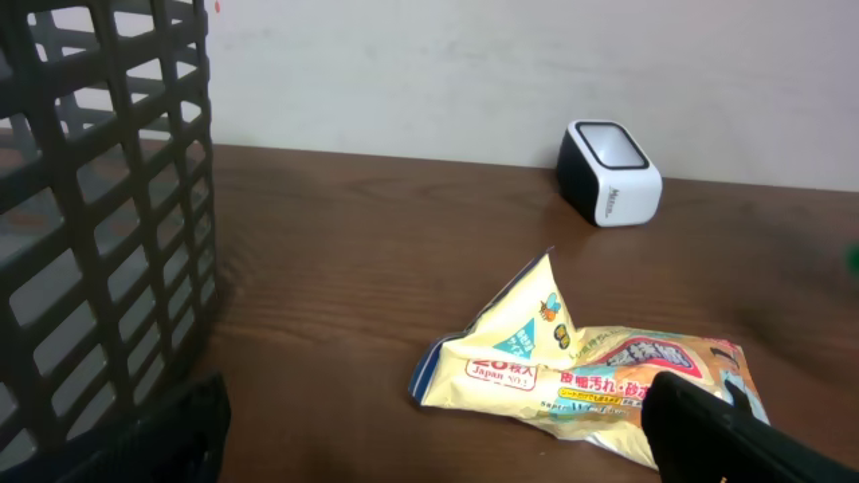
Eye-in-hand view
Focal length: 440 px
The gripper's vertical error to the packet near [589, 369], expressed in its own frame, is 10.3cm down.
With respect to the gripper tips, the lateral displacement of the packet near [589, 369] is 9.1cm to the right.
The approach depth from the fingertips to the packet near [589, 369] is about 12.1cm.
